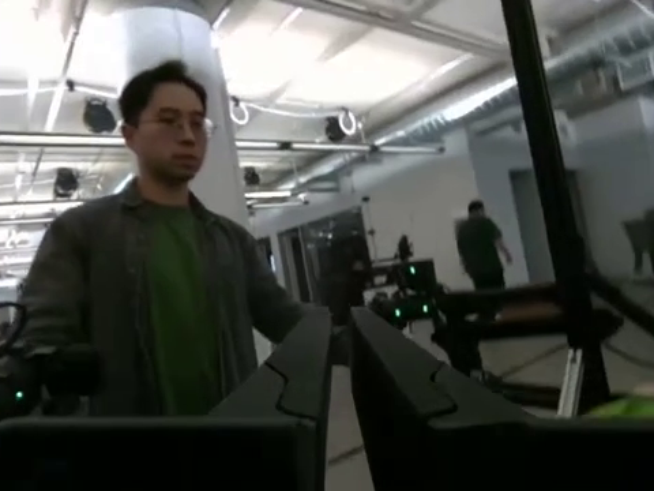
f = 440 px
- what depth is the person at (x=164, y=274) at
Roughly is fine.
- It's about 30 inches away.
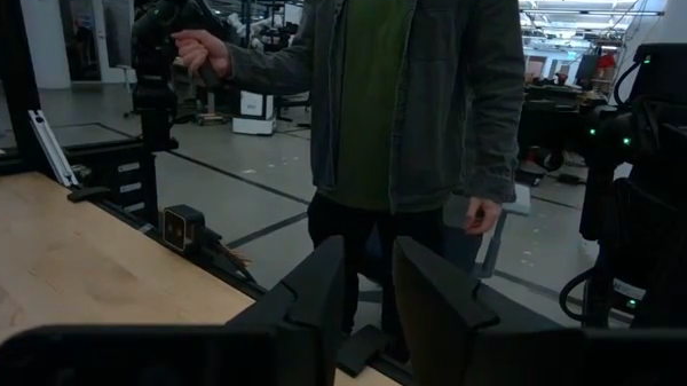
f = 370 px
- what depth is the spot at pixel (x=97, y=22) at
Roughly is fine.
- It's about 202 inches away.
